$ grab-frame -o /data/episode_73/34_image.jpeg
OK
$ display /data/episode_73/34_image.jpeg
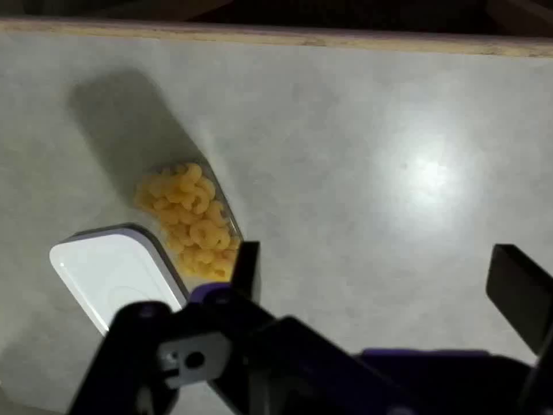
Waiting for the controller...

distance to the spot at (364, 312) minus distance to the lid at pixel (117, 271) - 0.185 meters.
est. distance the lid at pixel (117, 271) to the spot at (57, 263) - 0.059 meters.
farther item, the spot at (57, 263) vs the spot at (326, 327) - The spot at (326, 327).
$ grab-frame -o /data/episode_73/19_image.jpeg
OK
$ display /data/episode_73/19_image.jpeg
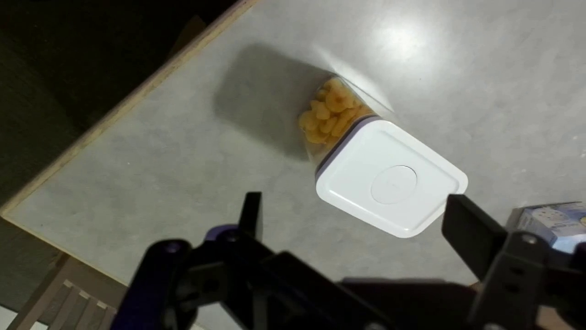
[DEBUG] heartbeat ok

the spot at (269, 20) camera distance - 0.402 meters.
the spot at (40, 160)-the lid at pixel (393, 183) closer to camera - The lid at pixel (393, 183).
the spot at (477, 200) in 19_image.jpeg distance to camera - 0.637 meters.
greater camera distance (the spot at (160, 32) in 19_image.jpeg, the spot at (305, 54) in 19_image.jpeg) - The spot at (160, 32) in 19_image.jpeg.
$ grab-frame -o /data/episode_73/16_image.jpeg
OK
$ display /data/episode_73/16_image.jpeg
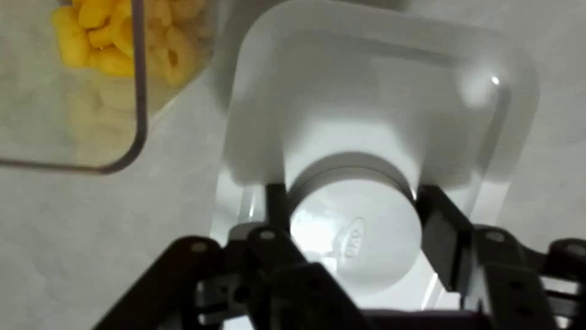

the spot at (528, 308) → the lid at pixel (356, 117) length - 0.097 meters.
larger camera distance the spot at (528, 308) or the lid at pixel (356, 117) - The lid at pixel (356, 117).
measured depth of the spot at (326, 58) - 0.165 meters.
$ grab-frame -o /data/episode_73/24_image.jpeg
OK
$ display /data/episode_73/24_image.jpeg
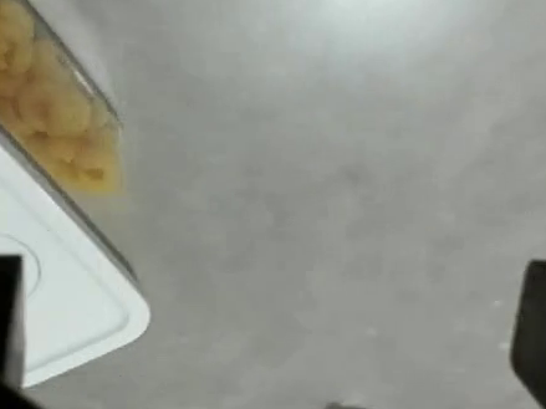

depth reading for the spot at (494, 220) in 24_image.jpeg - 0.684 meters.
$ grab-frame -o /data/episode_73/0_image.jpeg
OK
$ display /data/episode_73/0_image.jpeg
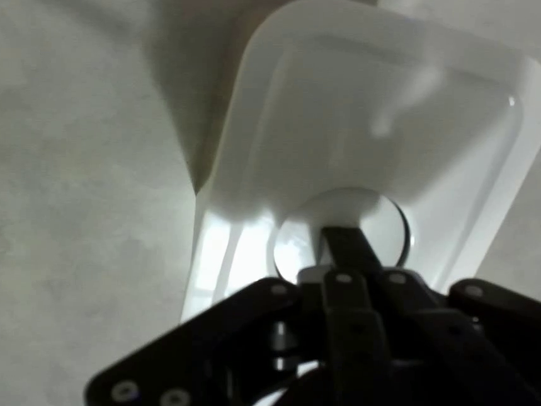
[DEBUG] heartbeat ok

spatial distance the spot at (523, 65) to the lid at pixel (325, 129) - 0.065 meters.
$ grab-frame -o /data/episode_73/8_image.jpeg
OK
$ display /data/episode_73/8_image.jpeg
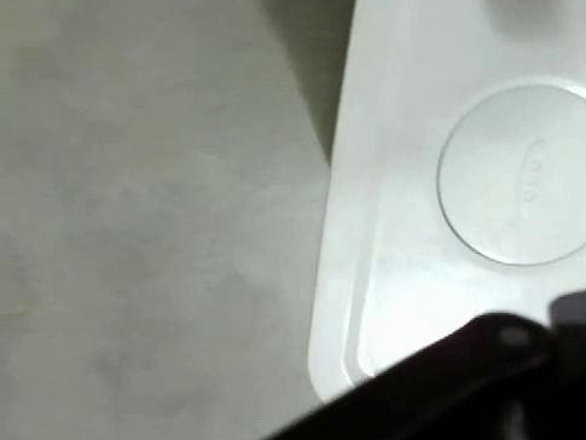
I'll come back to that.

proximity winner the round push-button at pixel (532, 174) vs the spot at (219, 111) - The round push-button at pixel (532, 174).
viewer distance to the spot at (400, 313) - 0.243 meters.
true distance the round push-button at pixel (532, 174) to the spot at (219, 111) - 0.196 meters.
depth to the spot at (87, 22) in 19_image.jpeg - 1.045 meters.
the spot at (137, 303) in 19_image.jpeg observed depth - 0.084 meters.
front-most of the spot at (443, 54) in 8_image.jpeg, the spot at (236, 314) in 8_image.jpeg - The spot at (443, 54) in 8_image.jpeg.
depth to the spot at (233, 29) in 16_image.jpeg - 0.291 meters.
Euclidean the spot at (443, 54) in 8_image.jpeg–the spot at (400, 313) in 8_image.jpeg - 0.072 meters.
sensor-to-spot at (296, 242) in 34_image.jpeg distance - 0.526 meters.
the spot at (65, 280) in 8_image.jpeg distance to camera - 0.430 meters.
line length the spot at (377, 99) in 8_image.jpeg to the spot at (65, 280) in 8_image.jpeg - 0.247 meters.
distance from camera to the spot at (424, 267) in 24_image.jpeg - 0.706 meters.
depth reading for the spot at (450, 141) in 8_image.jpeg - 0.225 meters.
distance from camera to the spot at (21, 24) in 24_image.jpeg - 0.491 meters.
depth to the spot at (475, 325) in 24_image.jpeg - 0.759 meters.
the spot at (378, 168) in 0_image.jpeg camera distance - 0.160 meters.
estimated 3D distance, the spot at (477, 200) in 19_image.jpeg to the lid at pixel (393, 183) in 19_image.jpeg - 0.369 meters.
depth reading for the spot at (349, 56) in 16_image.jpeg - 0.165 meters.
